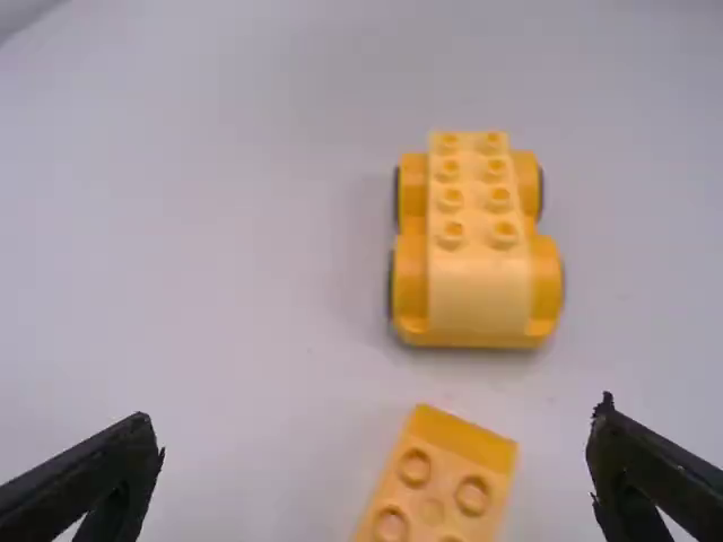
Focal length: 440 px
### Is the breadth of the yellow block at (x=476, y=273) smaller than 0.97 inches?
No.

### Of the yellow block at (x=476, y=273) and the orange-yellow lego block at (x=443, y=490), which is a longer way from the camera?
The yellow block.

